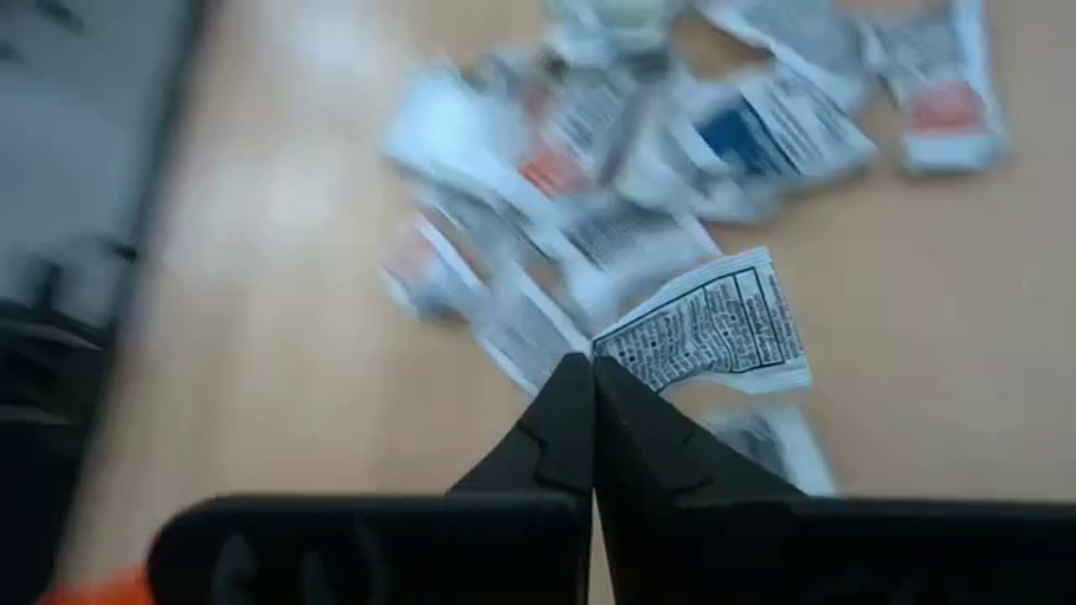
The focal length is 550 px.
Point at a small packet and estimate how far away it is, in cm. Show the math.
Location: (434, 286)
Opposite edges: (403, 308), (458, 252)
Size in the image = √((458 − 403)² + (308 − 252)²) = 78 px
True size ≈ 3.2 cm
Depth = focal length × true size ÷ size in the image = 550 × 3.2 ÷ 78 = 22.6 cm
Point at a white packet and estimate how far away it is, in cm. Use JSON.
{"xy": [928, 49], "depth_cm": 15.9}
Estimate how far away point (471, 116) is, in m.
0.223
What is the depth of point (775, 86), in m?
0.170
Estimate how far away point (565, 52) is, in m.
0.215
